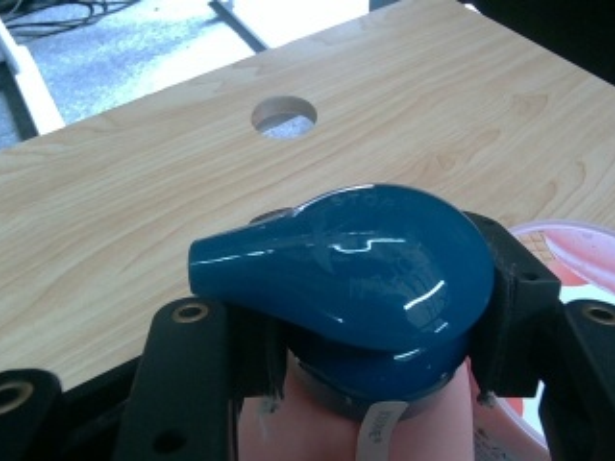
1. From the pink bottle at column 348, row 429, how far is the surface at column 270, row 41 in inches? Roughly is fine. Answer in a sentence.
Between the pink bottle at column 348, row 429 and the surface at column 270, row 41, the distance is 62 inches.
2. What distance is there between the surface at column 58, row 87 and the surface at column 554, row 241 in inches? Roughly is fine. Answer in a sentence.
Measured in 3D, the distance from the surface at column 58, row 87 to the surface at column 554, row 241 is 61 inches.
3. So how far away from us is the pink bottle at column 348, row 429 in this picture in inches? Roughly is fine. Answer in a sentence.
In this image, the depth of the pink bottle at column 348, row 429 is roughly 3 inches.
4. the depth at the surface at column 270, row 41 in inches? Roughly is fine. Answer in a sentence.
The distance between the lens and the surface at column 270, row 41 is 58 inches.
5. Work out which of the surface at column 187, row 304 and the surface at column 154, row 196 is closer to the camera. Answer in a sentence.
Between the surface at column 187, row 304 and the surface at column 154, row 196, the one that comes first in depth is the surface at column 187, row 304.
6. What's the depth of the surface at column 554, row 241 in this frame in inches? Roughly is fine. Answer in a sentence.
The surface at column 554, row 241 sits 6 inches from the camera.
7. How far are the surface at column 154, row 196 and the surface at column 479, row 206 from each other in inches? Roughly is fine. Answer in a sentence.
The direct distance between the surface at column 154, row 196 and the surface at column 479, row 206 works out to 8 inches.
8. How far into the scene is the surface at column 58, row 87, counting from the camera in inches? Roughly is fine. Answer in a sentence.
The surface at column 58, row 87 sits 53 inches from the camera.
